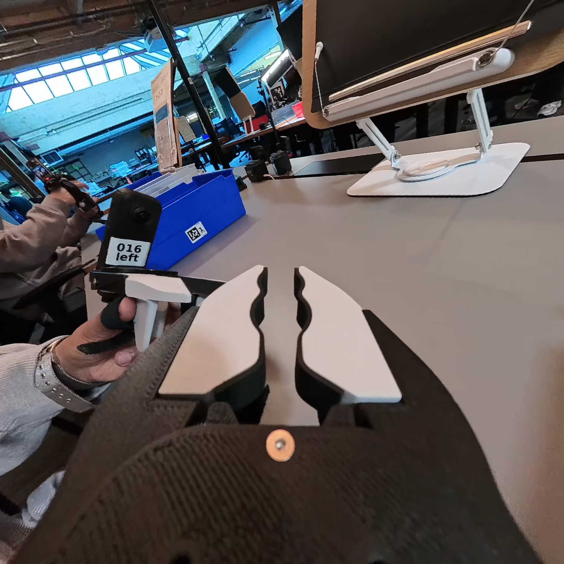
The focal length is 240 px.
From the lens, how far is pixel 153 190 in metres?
0.867

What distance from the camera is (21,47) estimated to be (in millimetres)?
3866

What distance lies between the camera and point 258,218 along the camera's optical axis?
1.704ft

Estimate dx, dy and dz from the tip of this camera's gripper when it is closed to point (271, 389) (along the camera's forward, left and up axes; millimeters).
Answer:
(53, 9, -98)

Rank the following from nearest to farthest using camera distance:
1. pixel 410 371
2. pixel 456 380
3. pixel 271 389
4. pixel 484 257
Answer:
pixel 410 371 < pixel 456 380 < pixel 271 389 < pixel 484 257

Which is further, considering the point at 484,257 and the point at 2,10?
the point at 2,10

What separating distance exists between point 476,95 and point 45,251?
1.203 metres

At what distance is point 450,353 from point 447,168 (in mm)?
329

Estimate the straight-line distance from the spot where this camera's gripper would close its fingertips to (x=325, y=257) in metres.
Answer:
0.184

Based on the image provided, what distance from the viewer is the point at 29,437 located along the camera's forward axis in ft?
0.830

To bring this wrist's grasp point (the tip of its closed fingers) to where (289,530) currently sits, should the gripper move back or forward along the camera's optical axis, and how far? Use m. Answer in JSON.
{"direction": "back", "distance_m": 0.106}

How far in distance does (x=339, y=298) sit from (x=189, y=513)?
81 mm

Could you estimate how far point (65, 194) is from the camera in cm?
91.8

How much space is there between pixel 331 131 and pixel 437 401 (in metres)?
2.677

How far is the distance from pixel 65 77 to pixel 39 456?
6.817 meters

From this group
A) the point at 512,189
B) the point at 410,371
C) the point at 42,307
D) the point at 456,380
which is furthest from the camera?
the point at 42,307

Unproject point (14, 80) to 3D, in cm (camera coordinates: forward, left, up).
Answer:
(435.2, 492.5, 371.5)

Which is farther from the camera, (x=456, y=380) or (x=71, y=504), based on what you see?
(x=456, y=380)

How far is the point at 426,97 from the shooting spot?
0.886 feet

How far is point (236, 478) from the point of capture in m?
0.045

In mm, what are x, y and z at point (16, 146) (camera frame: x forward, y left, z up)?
(4632, 5189, 2659)

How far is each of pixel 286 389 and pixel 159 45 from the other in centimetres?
711.9

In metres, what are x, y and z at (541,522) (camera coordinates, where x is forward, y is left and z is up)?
(0.104, -0.114, -0.106)

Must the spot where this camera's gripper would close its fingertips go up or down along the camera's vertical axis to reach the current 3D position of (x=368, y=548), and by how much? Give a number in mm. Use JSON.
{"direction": "down", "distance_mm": 50}

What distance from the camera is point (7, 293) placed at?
0.834 metres

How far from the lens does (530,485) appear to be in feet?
0.370

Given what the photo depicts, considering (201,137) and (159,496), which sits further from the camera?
(201,137)
